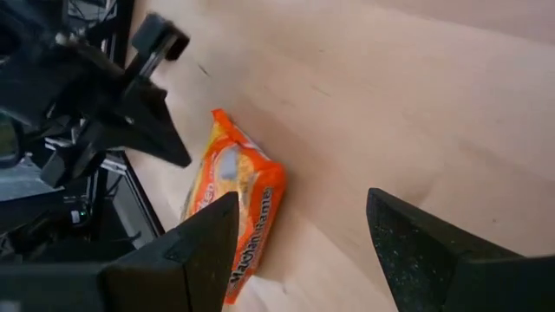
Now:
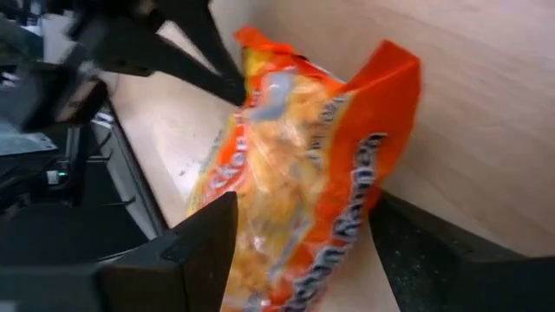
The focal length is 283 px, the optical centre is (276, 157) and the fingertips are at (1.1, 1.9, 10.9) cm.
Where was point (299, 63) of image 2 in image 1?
[242, 139]
